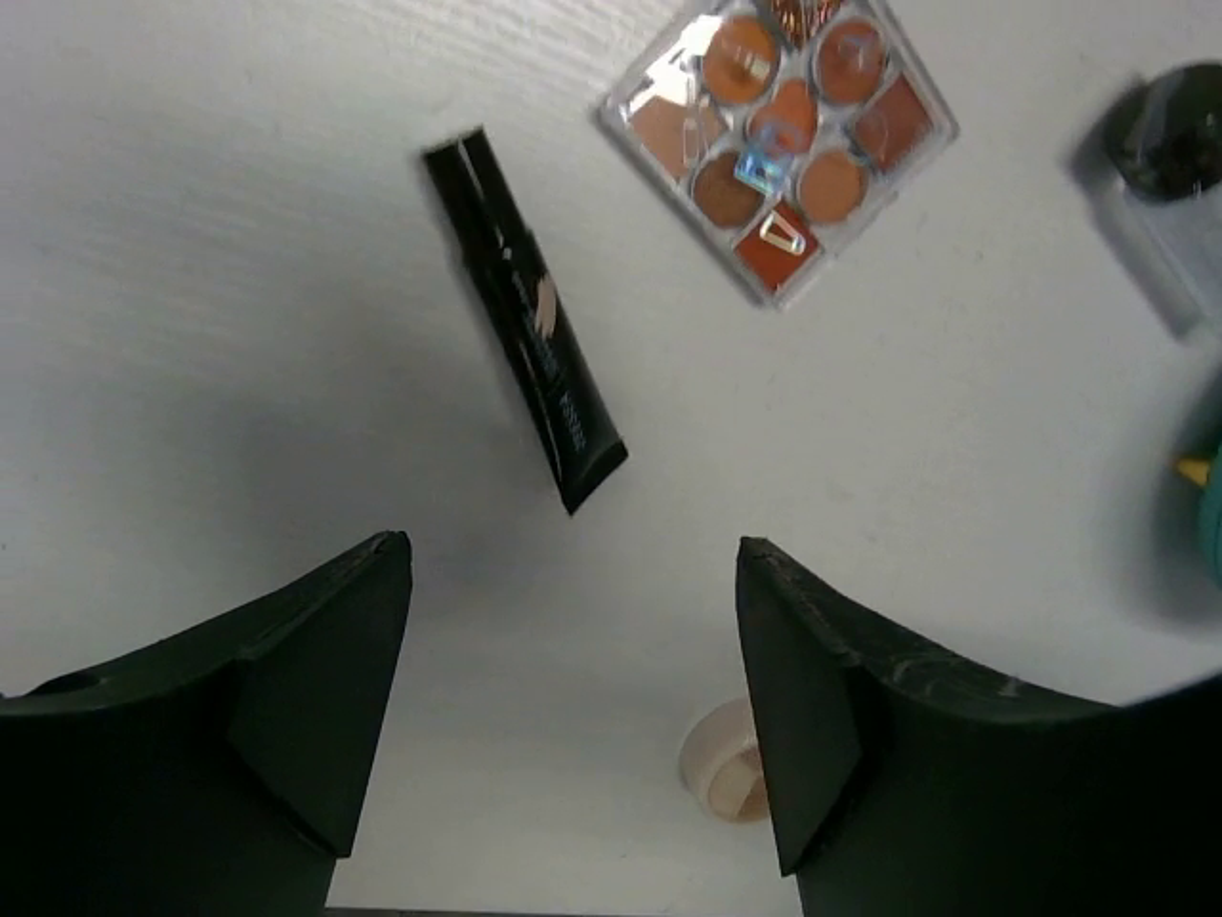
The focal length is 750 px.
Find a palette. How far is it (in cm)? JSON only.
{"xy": [783, 119], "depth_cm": 18.7}
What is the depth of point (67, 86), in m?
0.15
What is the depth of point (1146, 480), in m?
0.28
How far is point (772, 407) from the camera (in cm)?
22.7
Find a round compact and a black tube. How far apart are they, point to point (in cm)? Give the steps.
Round compact: pixel (739, 58), depth ~ 17.9 cm
Black tube: pixel (503, 256), depth ~ 17.4 cm
Gap across the image ~ 7.5 cm
Depth gap = 17.9 - 17.4 = 0.5 cm
Straight-line distance = sqrt(gap across the image**2 + depth gap**2) = sqrt(7.5**2 + 0.5**2) = 7.5 cm
